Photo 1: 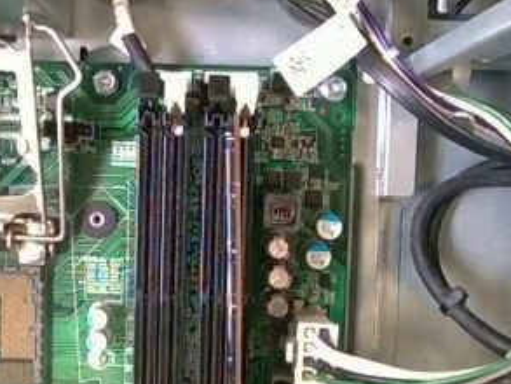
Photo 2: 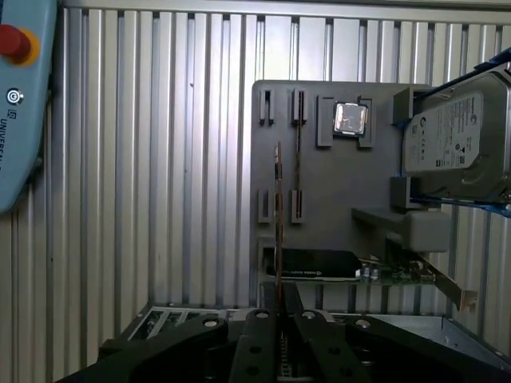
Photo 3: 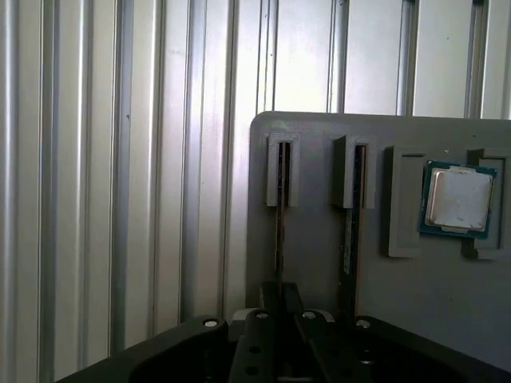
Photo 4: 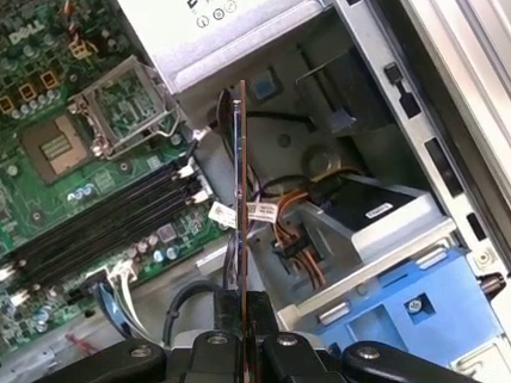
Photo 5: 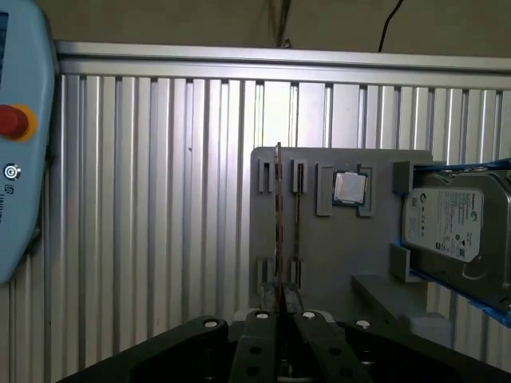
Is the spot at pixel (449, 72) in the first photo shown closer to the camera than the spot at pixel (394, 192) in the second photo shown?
yes
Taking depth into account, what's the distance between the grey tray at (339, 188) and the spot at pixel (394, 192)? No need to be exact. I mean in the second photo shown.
about 60 millimeters
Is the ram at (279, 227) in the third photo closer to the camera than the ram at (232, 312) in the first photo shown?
yes
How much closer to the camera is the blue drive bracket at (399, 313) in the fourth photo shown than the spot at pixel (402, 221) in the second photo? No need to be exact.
33 millimeters
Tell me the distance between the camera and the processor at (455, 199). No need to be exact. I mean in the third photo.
about 159 millimeters
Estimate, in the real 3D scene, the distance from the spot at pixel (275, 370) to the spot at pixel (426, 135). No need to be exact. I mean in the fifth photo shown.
about 356 millimeters
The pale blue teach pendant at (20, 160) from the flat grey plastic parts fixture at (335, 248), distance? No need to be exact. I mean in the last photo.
about 343 millimeters
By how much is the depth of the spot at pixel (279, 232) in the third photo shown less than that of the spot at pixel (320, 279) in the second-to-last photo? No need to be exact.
185 millimeters
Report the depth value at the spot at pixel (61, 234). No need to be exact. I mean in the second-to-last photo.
about 336 millimeters
